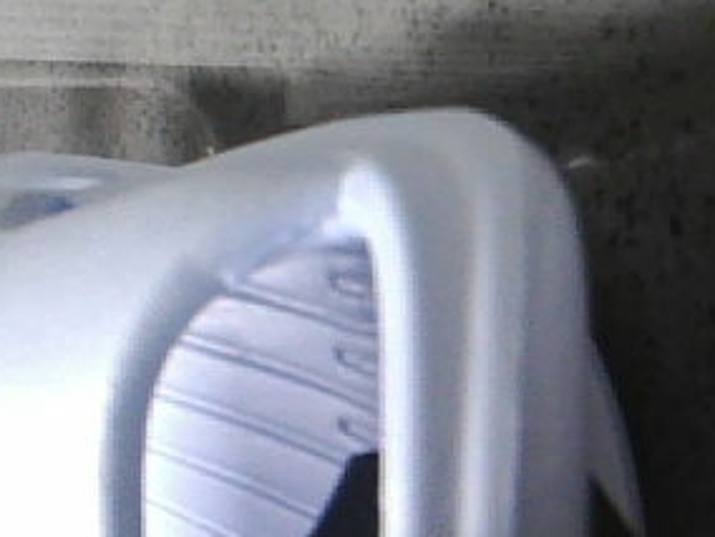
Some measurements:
Camera distance of the surface at (653, 260) in cm?
Its depth is about 15.4cm.
Compare the depth of the surface at (235, 273) and the surface at (41, 220). Which is farther?
The surface at (41, 220) is more distant.
Checking: how far is the surface at (663, 6) from my camera right now in cm?
The surface at (663, 6) sits about 14.8cm away.
